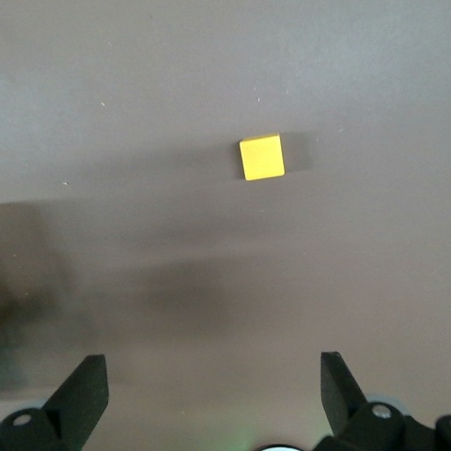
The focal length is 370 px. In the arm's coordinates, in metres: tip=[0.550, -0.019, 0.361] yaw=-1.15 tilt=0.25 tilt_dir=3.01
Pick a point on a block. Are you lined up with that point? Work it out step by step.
Block: pixel (261, 150)
Going straight down, the gripper lands at: (261, 185)
Error right in the picture ≈ 0.001 m
Error up in the picture ≈ 0.053 m
Picture right, in the arm's axes = (cos(yaw), sin(yaw)) = (cos(-1.15), sin(-1.15)) = (0.408, -0.913)
Picture up, in the arm's axes = (-sin(yaw), cos(yaw)) = (0.913, 0.408)
Move = error right · picture right + error up · picture up = 0.001 · (0.408, -0.913) + 0.053 · (0.913, 0.408) = (0.049, 0.021) m
New position = tip + move = (0.550, -0.019) + (0.049, 0.021) = (0.599, 0.002) m
Distance to move = √(0.049² + 0.021²) = 0.053 m
Lined up (within 0.02 m)? 0.053 ≥ 0.02, so no
